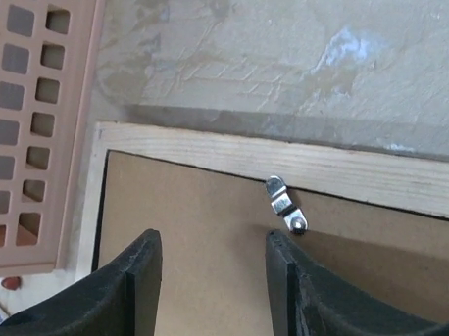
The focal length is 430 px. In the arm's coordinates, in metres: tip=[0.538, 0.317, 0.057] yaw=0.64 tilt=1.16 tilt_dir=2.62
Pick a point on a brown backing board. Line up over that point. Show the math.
Brown backing board: pixel (444, 268)
Going straight down, the gripper lands at: (248, 238)
Offset right in the image ≈ 0.069 m
Offset up in the image ≈ -0.009 m
Image right, in the arm's axes = (cos(yaw), sin(yaw)) = (cos(0.64), sin(0.64)) = (0.802, 0.597)
Image up, in the arm's axes = (-sin(yaw), cos(yaw)) = (-0.597, 0.802)
Move = offset right × image right + offset up × image up = 0.069 × (0.802, 0.597) + (-0.009) × (-0.597, 0.802) = (0.061, 0.034) m
New position = tip + move = (0.538, 0.317) + (0.061, 0.034) = (0.599, 0.351) m
Distance to move = √(0.061² + 0.034²) = 0.070 m
Already lined up (within 0.02 m)? 0.070 ≥ 0.02, so no
